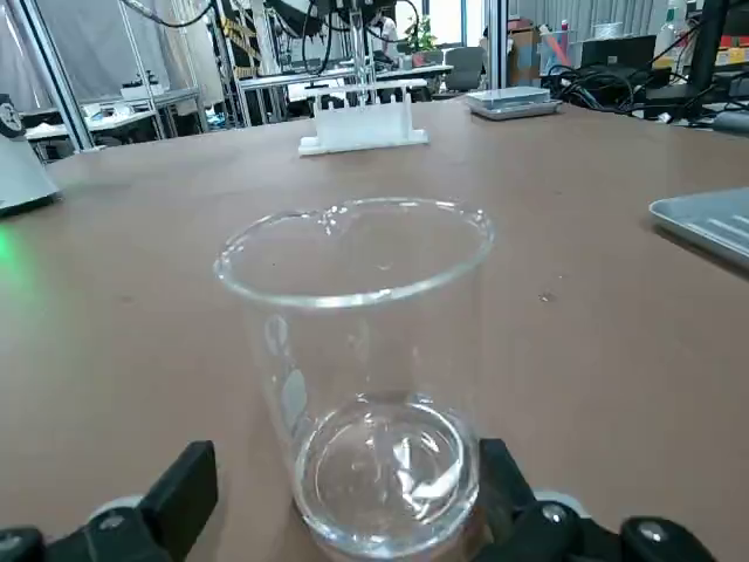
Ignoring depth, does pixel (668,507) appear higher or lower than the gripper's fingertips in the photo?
lower

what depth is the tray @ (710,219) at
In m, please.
0.341

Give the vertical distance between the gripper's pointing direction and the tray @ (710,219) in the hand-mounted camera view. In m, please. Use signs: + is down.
-0.081

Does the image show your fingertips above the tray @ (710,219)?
no

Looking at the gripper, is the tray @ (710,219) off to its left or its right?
right

